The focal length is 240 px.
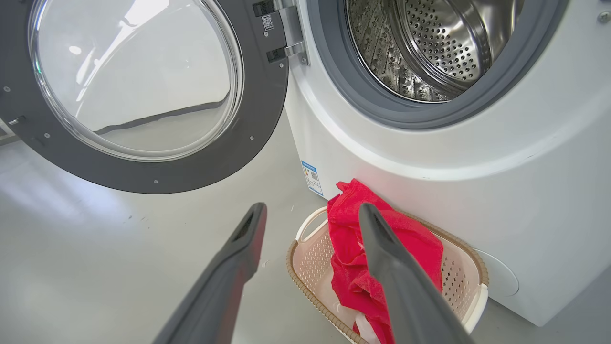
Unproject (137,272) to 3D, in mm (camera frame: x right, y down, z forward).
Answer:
(-507, 251, 702)

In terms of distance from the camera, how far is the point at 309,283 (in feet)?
1.569

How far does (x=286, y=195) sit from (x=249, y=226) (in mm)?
736

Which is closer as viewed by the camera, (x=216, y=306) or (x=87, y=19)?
(x=216, y=306)

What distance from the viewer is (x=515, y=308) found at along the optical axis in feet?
1.238

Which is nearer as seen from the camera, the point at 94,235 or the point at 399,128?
the point at 399,128

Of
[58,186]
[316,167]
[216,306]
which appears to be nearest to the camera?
[216,306]

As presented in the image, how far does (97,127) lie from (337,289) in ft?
1.660

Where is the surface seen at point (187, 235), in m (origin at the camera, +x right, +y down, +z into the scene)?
(-0.392, 0.153, 0.785)

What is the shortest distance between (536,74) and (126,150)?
21.97 inches

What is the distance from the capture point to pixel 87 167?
0.408 metres

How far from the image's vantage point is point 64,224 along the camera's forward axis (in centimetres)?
104.1

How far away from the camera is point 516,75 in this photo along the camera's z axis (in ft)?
0.760

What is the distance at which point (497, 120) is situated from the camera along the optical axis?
267 mm

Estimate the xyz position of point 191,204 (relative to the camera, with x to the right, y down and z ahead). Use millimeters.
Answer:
(-449, 55, 930)

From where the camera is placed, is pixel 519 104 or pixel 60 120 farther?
pixel 60 120

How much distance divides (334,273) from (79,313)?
28.37 inches

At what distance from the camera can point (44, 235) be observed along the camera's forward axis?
997mm

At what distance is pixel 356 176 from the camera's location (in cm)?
51.4

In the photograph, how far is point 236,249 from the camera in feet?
0.262

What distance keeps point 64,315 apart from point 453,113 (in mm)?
1033

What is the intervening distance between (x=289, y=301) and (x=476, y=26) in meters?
0.759

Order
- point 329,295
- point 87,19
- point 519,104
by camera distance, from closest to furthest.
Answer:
1. point 519,104
2. point 87,19
3. point 329,295
